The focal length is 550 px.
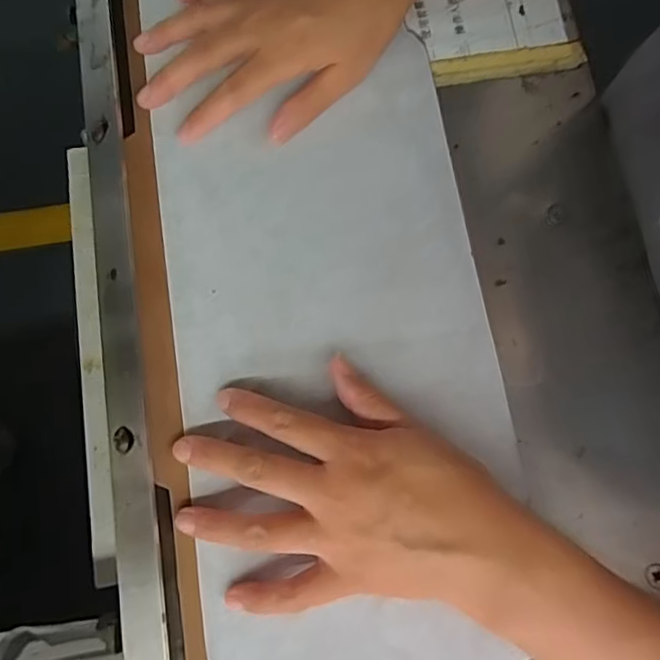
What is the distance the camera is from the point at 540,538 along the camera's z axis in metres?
0.26

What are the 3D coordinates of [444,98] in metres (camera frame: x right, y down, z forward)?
(0.070, -0.145, 0.332)

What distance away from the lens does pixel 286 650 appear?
0.29 m

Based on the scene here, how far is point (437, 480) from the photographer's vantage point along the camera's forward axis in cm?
26.4

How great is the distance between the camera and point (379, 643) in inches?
11.50

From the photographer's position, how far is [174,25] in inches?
12.16

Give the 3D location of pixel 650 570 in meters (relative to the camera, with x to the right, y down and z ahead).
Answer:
(0.164, 0.121, 0.306)

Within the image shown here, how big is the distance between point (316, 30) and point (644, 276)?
0.766 ft

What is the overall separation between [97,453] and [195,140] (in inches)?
12.94

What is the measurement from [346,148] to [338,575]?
0.760 feet

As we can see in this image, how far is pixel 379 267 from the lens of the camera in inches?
12.41

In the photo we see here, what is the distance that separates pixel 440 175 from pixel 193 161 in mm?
148

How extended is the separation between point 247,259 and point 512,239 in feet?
0.51

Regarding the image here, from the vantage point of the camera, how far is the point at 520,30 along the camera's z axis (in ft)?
1.11

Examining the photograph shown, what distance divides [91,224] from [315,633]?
420 mm

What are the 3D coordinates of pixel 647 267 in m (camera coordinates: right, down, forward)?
(0.182, -0.038, 0.325)

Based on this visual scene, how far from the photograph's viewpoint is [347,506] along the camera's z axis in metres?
0.27

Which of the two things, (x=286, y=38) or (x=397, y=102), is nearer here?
(x=286, y=38)

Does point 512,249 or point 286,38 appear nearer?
point 286,38

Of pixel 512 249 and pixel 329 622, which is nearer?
pixel 329 622

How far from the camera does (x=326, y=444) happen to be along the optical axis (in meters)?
0.28
